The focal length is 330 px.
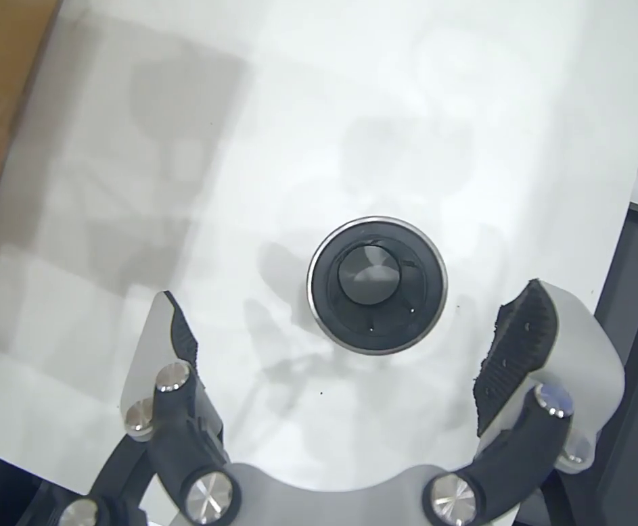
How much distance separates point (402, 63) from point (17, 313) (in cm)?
28.9

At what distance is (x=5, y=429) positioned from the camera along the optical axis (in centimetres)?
22.1

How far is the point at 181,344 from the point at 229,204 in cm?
11.6

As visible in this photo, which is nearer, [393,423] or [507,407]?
[507,407]

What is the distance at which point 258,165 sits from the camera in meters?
0.195

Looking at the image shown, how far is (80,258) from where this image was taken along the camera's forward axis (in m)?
0.210

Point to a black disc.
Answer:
(375,283)

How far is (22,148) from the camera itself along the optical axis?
212 mm

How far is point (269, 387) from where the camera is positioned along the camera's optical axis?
19.6cm

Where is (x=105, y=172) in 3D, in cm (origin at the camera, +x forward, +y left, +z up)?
(20.7, 13.1, 5.5)

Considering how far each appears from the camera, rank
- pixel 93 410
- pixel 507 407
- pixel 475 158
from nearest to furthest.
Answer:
pixel 507 407
pixel 475 158
pixel 93 410

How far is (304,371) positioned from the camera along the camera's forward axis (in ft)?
0.634

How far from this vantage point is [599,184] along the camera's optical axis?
0.169 meters

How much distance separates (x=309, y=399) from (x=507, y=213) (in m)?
0.161

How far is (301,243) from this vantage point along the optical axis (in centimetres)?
19.2

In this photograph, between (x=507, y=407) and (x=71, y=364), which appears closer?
(x=507, y=407)

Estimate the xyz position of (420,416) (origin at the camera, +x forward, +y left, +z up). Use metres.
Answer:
(0.185, -0.060, -0.093)
